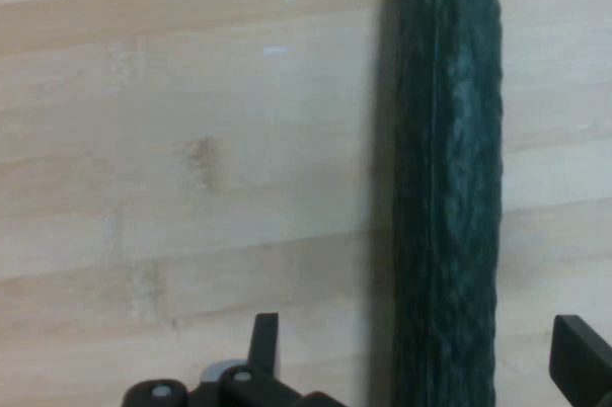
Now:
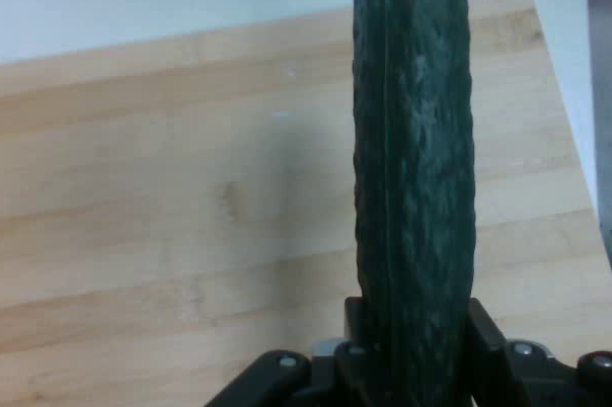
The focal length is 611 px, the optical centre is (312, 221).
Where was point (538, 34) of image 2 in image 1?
out of view
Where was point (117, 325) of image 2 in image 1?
[46, 322]
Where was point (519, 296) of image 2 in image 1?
[580, 302]
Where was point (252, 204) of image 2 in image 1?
[232, 168]
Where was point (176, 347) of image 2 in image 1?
[124, 355]
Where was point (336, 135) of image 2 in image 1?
[346, 81]
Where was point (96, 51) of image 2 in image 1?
out of view
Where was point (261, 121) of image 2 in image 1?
[247, 60]
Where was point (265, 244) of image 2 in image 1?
[247, 222]
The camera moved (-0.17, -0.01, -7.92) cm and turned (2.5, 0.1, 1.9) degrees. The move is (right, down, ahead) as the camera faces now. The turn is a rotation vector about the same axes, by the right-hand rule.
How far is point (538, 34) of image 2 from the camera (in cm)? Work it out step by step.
Match in image 1: out of view, so can't triangulate
Depth ~ 34.8 cm
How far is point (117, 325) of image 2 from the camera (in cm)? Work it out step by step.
Match in image 1: (46, 322)
Lens distortion: small
Corrected for the turn = (46, 322) rotated by (-2.5, -0.1, -1.9) degrees = (46, 359)
Disparity in x = 46 - 117 = -71 px
Pixels from centre = 46 - 312 = -266 px
Depth = (focal length * move right - pixels from centre * move ahead) / disparity = (611 * (-0.17) - (-266) * (-7.92)) / (-71) = (-103.87 - 2106.72) / (-71) = -2210.59 / (-71) = 31.1 cm
